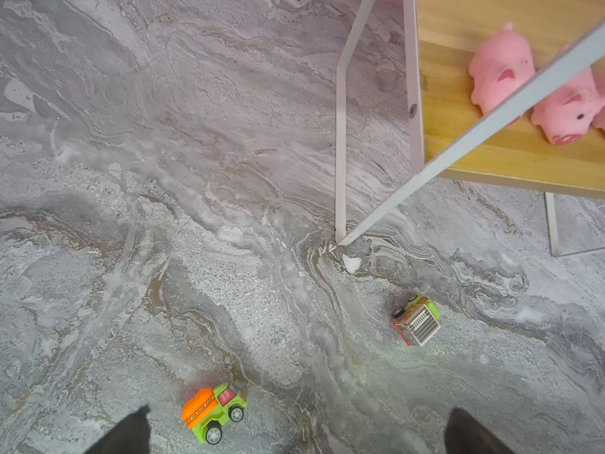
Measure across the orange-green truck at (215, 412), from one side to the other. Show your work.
True size ≈ 3.4 cm
Edges: (196, 394), (226, 423)
Size in the image = √((226 - 196)² + (423 - 394)²) = 42 px
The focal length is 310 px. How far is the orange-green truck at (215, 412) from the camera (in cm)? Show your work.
Depth = focal length × true size / size in the image = 310 × 3.4 / 42 = 25.1 cm
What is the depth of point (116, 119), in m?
0.306
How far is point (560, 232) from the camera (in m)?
0.392
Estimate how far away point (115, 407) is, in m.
0.261
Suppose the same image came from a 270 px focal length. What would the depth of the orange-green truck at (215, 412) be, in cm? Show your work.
Depth = focal length × true size / size in the image = 270 × 3.4 / 42 = 21.9 cm
